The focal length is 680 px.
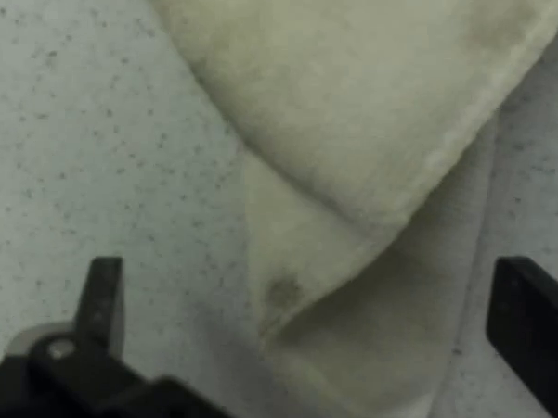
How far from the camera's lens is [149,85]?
18.9cm

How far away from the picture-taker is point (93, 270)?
5.64 inches

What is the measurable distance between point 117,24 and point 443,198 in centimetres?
9.9

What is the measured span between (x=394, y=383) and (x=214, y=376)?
0.188 feet

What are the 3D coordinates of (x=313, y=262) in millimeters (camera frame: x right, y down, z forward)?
(9, 15, 191)

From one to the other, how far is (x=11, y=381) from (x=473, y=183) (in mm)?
125

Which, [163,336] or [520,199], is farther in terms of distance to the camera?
[163,336]

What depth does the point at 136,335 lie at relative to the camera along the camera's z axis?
223 mm

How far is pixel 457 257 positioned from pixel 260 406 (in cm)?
8.3

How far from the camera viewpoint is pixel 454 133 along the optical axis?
16.8 centimetres

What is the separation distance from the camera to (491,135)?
0.181m

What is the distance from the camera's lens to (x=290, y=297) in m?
0.195

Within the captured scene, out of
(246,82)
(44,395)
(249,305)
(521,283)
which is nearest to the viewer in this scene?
(44,395)

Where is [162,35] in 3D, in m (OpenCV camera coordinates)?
(-0.032, -0.047, 0.182)

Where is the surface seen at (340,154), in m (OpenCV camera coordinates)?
(0.015, -0.014, 0.175)

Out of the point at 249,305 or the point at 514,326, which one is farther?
the point at 249,305

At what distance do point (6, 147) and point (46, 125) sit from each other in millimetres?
17

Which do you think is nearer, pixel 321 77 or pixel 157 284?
pixel 321 77

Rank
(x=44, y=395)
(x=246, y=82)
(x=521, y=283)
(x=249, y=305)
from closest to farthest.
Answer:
(x=44, y=395), (x=521, y=283), (x=246, y=82), (x=249, y=305)

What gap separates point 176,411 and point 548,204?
13.2cm

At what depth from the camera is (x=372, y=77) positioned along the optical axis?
17.0 cm

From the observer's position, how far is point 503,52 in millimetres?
163

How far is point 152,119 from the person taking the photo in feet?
0.632
